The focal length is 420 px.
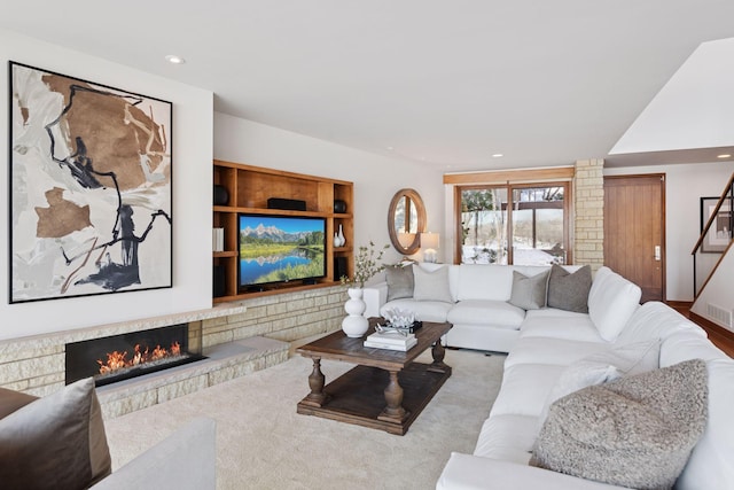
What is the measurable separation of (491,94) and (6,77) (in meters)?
3.38

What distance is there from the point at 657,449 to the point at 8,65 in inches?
139

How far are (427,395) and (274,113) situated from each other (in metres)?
2.97

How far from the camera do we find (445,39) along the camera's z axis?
2.60 metres

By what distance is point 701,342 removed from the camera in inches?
58.3

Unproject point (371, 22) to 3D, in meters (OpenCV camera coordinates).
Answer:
(0.02, -1.25, 2.38)

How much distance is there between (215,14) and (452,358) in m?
3.43

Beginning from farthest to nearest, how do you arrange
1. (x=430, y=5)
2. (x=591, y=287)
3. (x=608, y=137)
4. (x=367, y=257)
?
(x=367, y=257)
(x=608, y=137)
(x=591, y=287)
(x=430, y=5)

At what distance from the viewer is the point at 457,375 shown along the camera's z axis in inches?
143

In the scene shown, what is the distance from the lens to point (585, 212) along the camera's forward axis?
6559mm

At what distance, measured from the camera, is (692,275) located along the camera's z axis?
269 inches

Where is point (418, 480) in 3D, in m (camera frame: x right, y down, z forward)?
(0.25, 1.16, 2.09)

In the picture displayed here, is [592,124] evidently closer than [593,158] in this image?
Yes

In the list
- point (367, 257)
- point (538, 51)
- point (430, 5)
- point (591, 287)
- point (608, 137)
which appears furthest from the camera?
point (367, 257)

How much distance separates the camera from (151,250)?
320cm

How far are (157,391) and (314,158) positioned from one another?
127 inches

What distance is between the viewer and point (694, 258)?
6.72 m

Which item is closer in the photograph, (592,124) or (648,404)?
(648,404)

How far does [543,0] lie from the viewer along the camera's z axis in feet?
7.04

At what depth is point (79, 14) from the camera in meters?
2.32

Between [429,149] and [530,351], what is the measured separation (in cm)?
382

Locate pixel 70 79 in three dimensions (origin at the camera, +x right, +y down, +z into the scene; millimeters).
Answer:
(-1932, -1076, 2766)

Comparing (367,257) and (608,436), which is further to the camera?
(367,257)
